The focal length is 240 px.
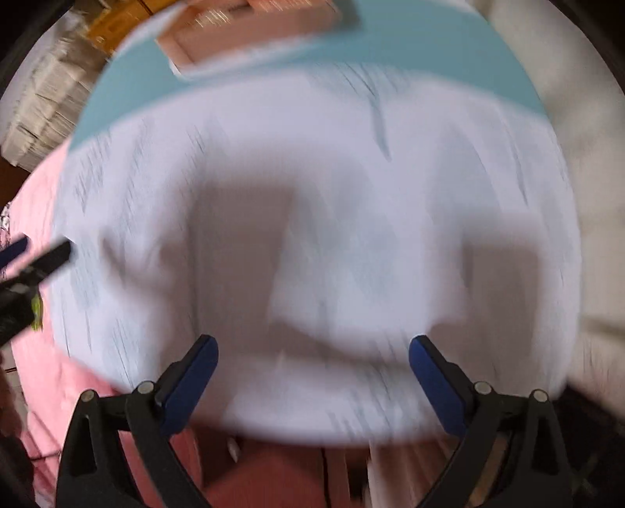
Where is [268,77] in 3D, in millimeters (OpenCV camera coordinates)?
(-37, -158, 149)

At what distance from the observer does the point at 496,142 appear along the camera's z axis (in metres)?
0.129

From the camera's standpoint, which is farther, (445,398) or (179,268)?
(179,268)

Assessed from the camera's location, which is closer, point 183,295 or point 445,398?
point 445,398

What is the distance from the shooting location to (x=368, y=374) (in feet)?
0.461

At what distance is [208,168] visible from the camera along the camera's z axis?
153 mm

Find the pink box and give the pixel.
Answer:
(250,28)

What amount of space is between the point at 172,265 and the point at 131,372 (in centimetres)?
12.4

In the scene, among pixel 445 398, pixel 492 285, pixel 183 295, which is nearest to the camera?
pixel 445 398

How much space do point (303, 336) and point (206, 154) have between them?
0.492 ft

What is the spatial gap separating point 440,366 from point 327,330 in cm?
7.5

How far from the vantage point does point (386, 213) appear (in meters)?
0.140

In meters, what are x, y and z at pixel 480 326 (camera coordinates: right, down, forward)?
(0.115, 0.040, 0.132)

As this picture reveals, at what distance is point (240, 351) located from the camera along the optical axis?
150mm

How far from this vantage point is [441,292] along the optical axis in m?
0.136

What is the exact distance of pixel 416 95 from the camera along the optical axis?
13.6 cm

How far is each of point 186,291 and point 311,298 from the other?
9.1 cm

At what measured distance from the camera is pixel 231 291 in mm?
150
